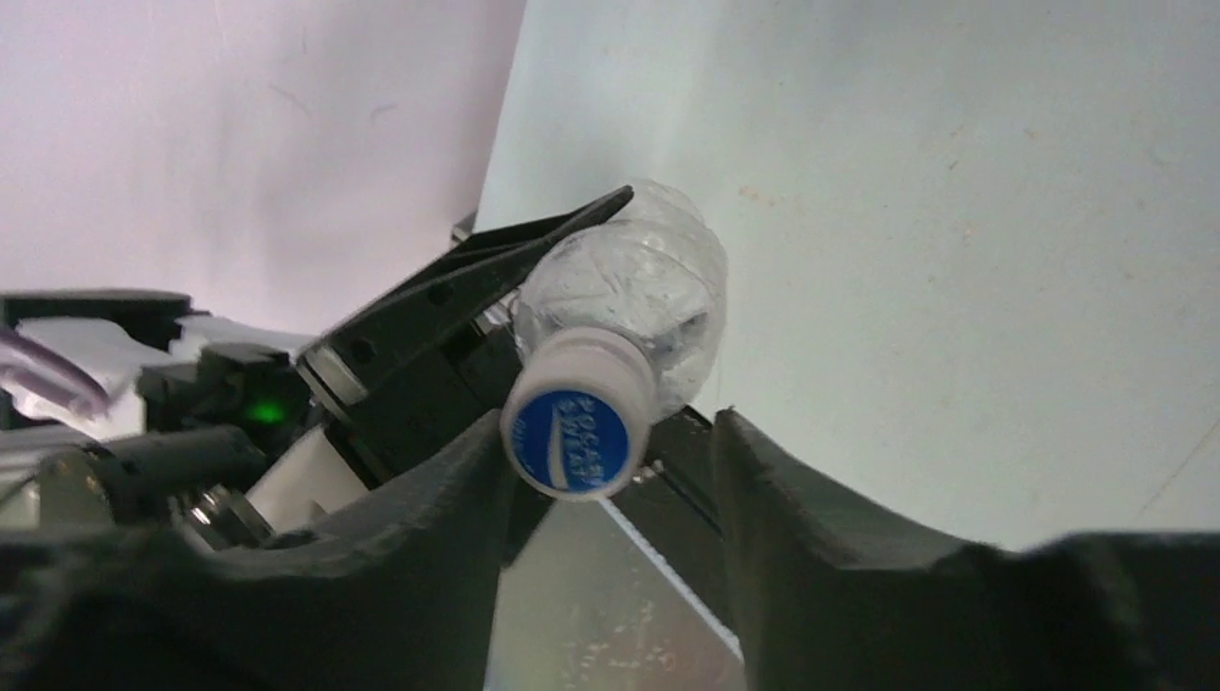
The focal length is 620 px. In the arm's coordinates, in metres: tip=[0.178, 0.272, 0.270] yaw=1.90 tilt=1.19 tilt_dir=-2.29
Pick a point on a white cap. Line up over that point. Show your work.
White cap: pixel (581, 399)
Where the gripper would land: (1018, 392)
Offset right in the picture ~ 0.020 m, after correcting for the viewing angle (in raw pixels, the point is left of the landing spot)
Offset up in the picture ~ 0.006 m
Picture right, in the arm's axes = (cos(yaw), sin(yaw)) = (cos(1.90), sin(1.90)) = (-0.323, 0.946)
Picture up, in the arm's axes = (-sin(yaw), cos(yaw)) = (-0.946, -0.323)
Move = offset right * picture right + offset up * picture up = 0.020 * (-0.323, 0.946) + 0.006 * (-0.946, -0.323) = (-0.012, 0.017) m
New position = tip + move = (0.178, 0.272) + (-0.012, 0.017) = (0.166, 0.289) m
Length of the move = sqrt((-0.012)**2 + 0.017**2) = 0.021 m
Lined up before moving (within 0.02 m)? 0.021 >= 0.02, so no
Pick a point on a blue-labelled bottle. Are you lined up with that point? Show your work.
Blue-labelled bottle: pixel (620, 305)
Where the gripper would land: (1018, 392)
Offset right in the picture ~ -0.003 m
Offset up in the picture ~ 0.028 m
Picture right, in the arm's axes = (cos(yaw), sin(yaw)) = (cos(1.90), sin(1.90)) = (-0.323, 0.946)
Picture up, in the arm's axes = (-sin(yaw), cos(yaw)) = (-0.946, -0.323)
Move = offset right * picture right + offset up * picture up = -0.003 * (-0.323, 0.946) + 0.028 * (-0.946, -0.323) = (-0.026, -0.012) m
New position = tip + move = (0.178, 0.272) + (-0.026, -0.012) = (0.152, 0.260) m
Length of the move = sqrt((-0.026)**2 + (-0.012)**2) = 0.029 m
Lined up (within 0.02 m)? 0.029 >= 0.02, so no
